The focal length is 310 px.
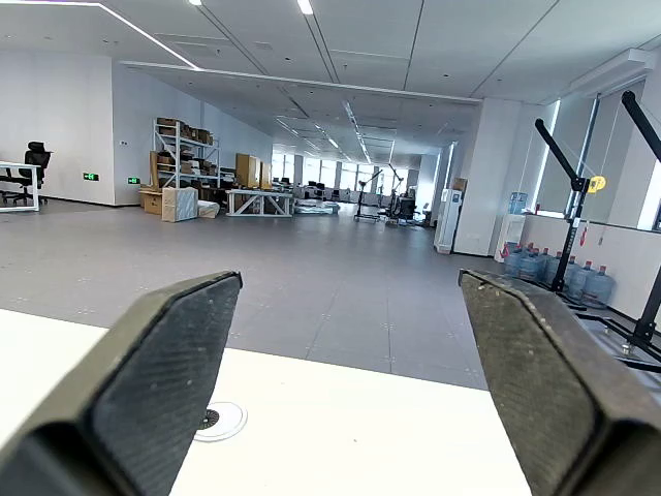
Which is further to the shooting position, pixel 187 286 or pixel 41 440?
pixel 187 286

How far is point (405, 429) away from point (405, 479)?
0.059 m

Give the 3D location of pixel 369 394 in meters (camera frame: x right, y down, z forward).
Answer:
(0.030, 0.161, 0.381)

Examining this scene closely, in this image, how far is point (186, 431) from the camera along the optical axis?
0.075m

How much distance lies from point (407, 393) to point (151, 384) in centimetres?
37.7

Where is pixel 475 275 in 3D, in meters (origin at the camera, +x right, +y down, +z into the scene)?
(0.037, 0.004, 0.090)

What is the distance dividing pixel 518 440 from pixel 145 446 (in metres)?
0.080

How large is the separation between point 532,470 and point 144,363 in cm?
8.2

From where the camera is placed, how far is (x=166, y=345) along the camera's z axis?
0.217ft

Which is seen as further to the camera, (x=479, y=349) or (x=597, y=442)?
(x=479, y=349)

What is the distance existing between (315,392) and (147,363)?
33.9cm

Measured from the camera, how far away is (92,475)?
0.054 metres

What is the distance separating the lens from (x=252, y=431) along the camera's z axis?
306 millimetres

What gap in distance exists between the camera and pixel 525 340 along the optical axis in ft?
0.222

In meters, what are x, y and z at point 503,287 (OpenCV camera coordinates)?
(0.039, 0.006, 0.076)

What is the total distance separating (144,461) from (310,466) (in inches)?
10.16

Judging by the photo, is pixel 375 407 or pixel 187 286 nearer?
pixel 187 286

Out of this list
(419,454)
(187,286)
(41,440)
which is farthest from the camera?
(419,454)

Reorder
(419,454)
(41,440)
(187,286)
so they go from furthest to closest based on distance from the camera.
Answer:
(419,454)
(187,286)
(41,440)

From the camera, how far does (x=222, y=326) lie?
9.1 centimetres

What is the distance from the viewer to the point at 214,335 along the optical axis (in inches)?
3.39

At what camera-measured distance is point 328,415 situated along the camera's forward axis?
33.8cm

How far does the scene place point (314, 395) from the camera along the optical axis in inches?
14.42
